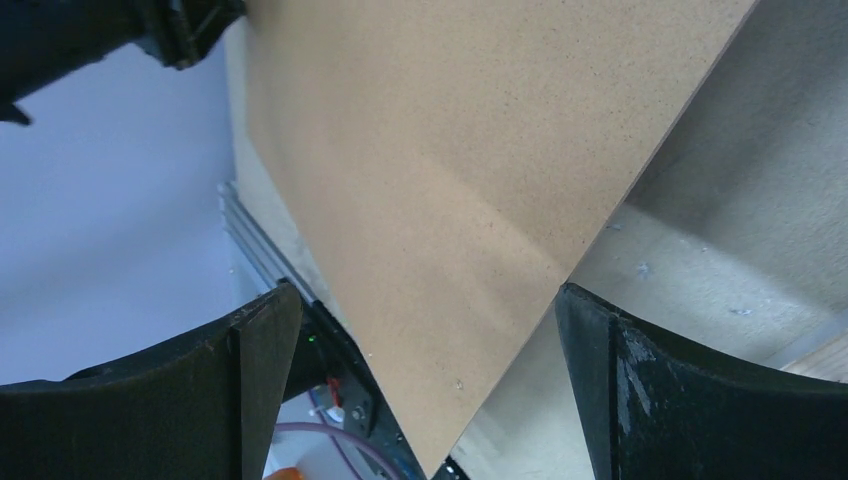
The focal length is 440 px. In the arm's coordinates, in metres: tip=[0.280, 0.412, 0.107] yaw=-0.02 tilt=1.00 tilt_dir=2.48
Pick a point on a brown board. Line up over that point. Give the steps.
Brown board: at (460, 120)
Where the gripper would land: (531, 253)
Offset right in the image ≈ -0.049 m
Offset up in the image ≈ 0.050 m
Image right, in the arm's axes = (cos(yaw), sin(yaw)) = (cos(-0.02), sin(-0.02)) = (1.000, -0.020)
Image up, in the arm's axes = (-sin(yaw), cos(yaw)) = (0.020, 1.000)
Move = offset right × image right + offset up × image up = -0.049 × (1.000, -0.020) + 0.050 × (0.020, 1.000) = (-0.048, 0.051) m
Target = tip + move = (0.280, 0.412) + (-0.048, 0.051) = (0.232, 0.463) m
Length of the move = √((-0.048)² + 0.051²) = 0.070 m
Lined up to begin with (within 0.02 m)? 0.070 ≥ 0.02, so no
